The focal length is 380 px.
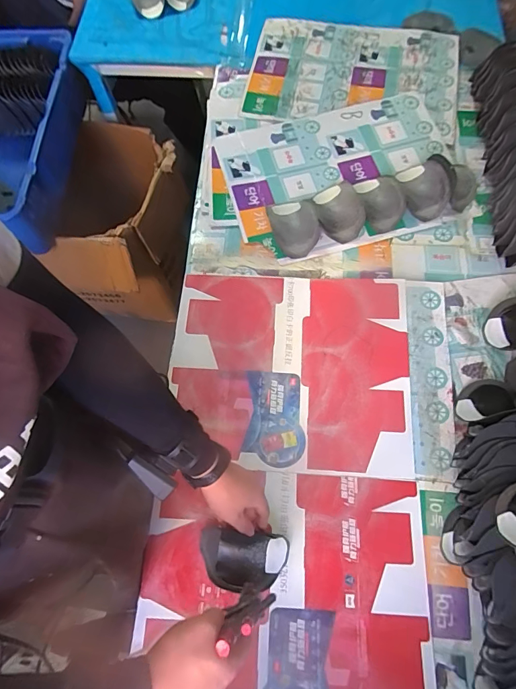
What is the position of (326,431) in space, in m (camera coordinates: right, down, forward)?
(0.129, 0.164, 0.706)

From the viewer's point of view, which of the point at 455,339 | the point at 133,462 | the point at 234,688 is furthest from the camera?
the point at 455,339

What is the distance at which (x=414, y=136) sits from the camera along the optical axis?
3.208 ft

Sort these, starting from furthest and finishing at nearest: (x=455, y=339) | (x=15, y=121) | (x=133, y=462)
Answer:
(x=15, y=121), (x=455, y=339), (x=133, y=462)

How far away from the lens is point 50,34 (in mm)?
1186

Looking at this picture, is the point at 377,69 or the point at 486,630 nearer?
the point at 486,630

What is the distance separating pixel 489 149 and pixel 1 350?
42.57 inches

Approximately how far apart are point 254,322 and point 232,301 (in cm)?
6.9

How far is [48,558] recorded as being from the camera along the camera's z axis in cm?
39.0

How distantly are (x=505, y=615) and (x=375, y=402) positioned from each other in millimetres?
365

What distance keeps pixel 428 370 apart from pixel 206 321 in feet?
1.48

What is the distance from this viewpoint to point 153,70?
117.0 cm

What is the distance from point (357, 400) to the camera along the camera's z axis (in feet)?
2.38

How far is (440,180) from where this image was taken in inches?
34.50

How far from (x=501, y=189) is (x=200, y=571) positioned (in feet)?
3.25

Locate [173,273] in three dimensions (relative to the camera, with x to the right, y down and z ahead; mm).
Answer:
(-326, -272, 1482)

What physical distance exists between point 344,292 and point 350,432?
0.959 ft

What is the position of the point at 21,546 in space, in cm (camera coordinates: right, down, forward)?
(-23.0, 19.6, 36.6)

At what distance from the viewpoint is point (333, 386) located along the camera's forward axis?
73.7 cm

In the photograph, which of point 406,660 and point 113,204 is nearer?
point 406,660

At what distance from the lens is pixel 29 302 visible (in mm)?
264

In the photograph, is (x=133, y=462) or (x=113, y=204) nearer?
(x=133, y=462)

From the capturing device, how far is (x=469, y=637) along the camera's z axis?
58.2 cm
